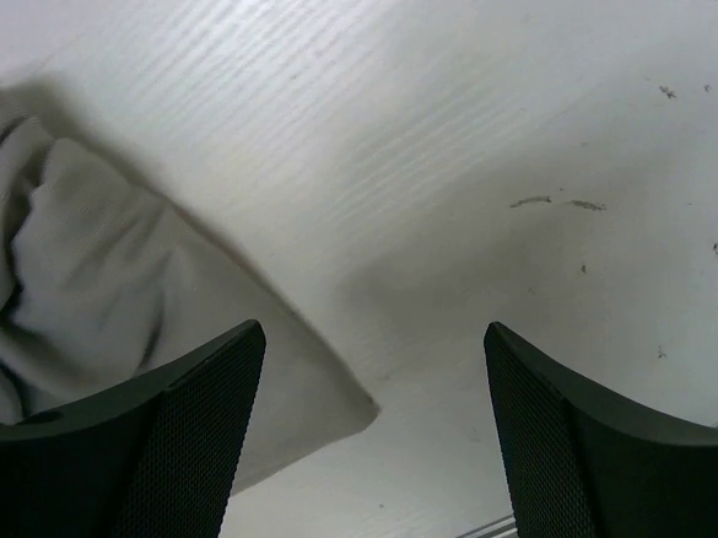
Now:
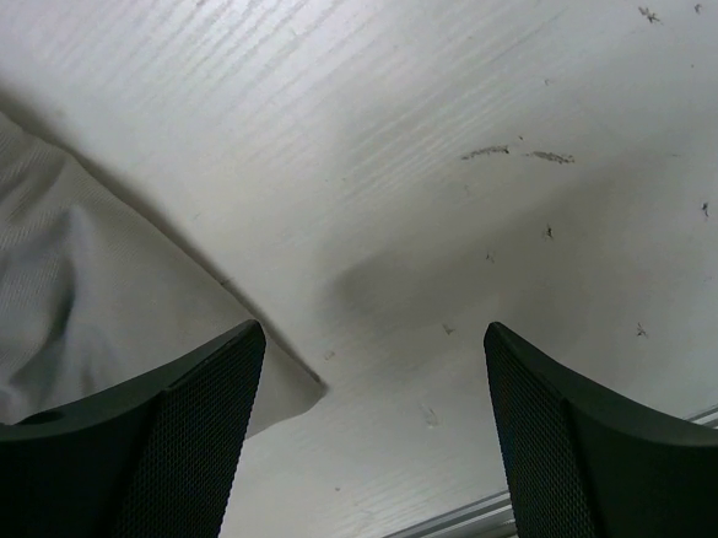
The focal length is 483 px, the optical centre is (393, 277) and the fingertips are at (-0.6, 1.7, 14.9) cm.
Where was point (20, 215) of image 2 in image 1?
[132, 256]
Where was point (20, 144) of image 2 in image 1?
[129, 195]
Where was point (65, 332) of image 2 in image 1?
[152, 357]
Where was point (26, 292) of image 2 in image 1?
[128, 322]
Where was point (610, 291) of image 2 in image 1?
[636, 319]
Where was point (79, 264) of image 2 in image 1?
[171, 297]
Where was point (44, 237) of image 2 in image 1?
[149, 275]
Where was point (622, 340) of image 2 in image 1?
[646, 362]
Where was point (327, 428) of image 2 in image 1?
[377, 446]
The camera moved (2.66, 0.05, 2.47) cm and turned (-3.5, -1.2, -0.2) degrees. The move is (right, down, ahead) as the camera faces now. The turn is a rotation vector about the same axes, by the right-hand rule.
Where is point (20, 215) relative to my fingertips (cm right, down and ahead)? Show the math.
Same point in image 1: (132, 256)
Lens distortion: small
Corrected for the turn = (132, 256) rotated by (3.5, 1.2, 0.2) degrees = (144, 226)
Parallax in x = 144 - 20 = 124 px
Pixels from centre = 144 - 393 = -249 px
Depth = (focal length * move right - pixels from centre * move ahead) / parallax = (483 * 2.66 - (-249) * 2.47) / 124 = (1284.78 - (-615.03)) / 124 = 1899.81 / 124 = 15.3 cm
Right of the camera: about -12.0 cm
Down from the camera: about -2.0 cm
From the fingertips = (right, down, depth) - fingertips = (-12.0, -2.0, 15.3) - (-0.6, 1.7, 14.9) = (-11.4, -3.7, 0.4) cm
Between the fingers? no
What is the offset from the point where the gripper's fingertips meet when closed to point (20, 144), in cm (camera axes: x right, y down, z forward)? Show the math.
Same point in image 1: (129, 195)
Lens distortion: small
Corrected for the turn = (129, 195) rotated by (3.5, 1.2, 0.2) degrees = (139, 164)
Parallax in x = 139 - 20 = 119 px
Pixels from centre = 139 - 393 = -254 px
Depth = (focal length * move right - pixels from centre * move ahead) / parallax = (483 * 2.66 - (-254) * 2.47) / 119 = (1284.78 - (-627.38)) / 119 = 1912.16 / 119 = 16.1 cm
Right of the camera: about -12.6 cm
Down from the camera: about -4.5 cm
From the fingertips = (right, down, depth) - fingertips = (-12.6, -4.5, 16.1) - (-0.6, 1.7, 14.9) = (-12.0, -6.2, 1.2) cm
Between the fingers? no
